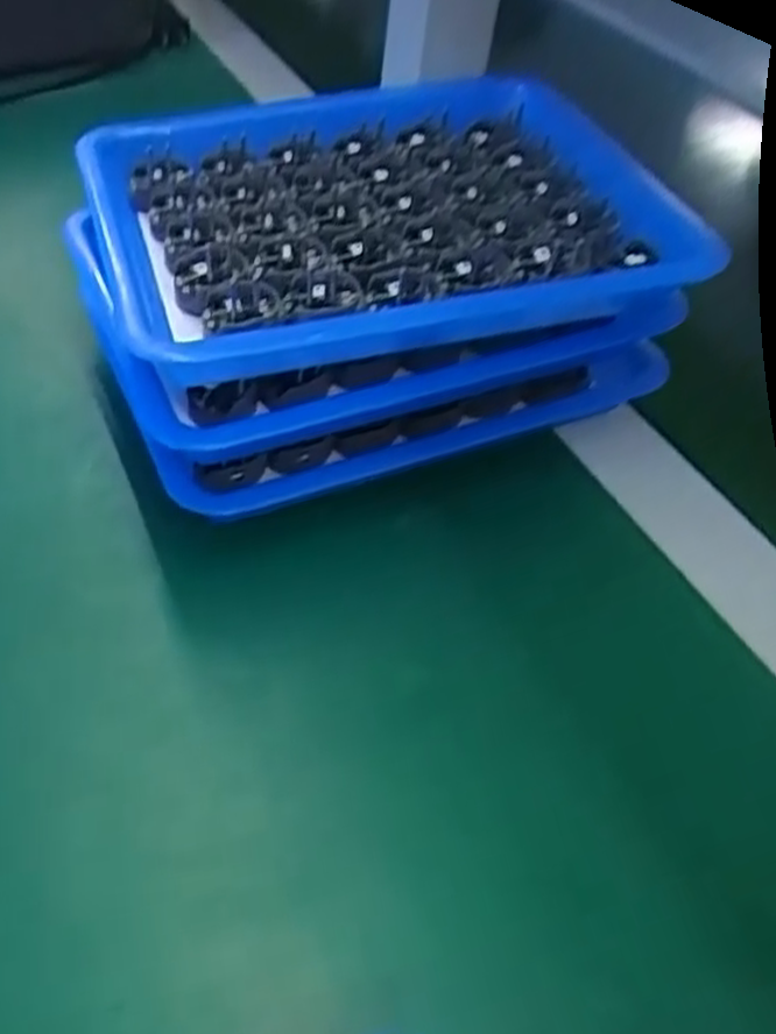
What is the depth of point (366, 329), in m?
0.345
